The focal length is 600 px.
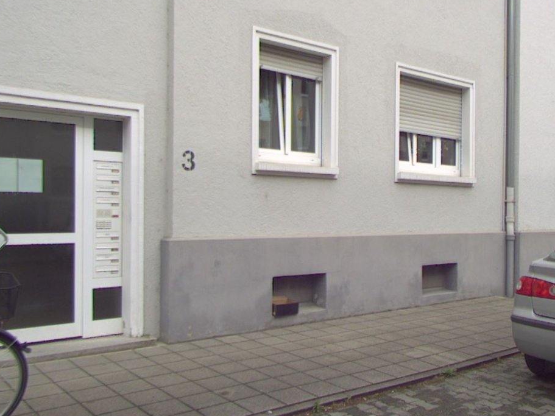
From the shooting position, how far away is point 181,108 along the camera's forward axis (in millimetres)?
6351

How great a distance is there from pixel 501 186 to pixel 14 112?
24.3 ft

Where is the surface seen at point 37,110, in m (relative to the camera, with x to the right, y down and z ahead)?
(-2.23, -0.88, 5.85)

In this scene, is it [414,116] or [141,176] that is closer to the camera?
[141,176]

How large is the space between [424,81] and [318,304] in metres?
3.66

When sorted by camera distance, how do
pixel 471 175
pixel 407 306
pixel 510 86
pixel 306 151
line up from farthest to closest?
pixel 510 86 > pixel 471 175 > pixel 407 306 > pixel 306 151

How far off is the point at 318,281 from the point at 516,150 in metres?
4.54

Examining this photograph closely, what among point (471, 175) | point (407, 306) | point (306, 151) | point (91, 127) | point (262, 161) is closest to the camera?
point (91, 127)

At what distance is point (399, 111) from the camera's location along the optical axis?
833 centimetres

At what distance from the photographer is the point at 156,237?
6330 mm

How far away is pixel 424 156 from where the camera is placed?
9.98 m

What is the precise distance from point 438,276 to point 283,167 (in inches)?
138

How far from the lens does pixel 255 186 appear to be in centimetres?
692

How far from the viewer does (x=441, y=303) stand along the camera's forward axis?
8.65 m

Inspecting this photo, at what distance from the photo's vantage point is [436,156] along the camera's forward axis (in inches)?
360

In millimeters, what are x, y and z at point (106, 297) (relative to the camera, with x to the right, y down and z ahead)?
(-1696, 865, 6192)

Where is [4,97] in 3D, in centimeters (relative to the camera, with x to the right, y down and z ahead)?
(-238, -93, 551)

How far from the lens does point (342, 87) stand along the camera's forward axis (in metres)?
7.68

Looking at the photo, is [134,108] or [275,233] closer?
[134,108]

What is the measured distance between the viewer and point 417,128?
8778mm

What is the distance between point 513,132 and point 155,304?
661cm

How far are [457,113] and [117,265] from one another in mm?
5769

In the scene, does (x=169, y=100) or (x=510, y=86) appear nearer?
(x=169, y=100)
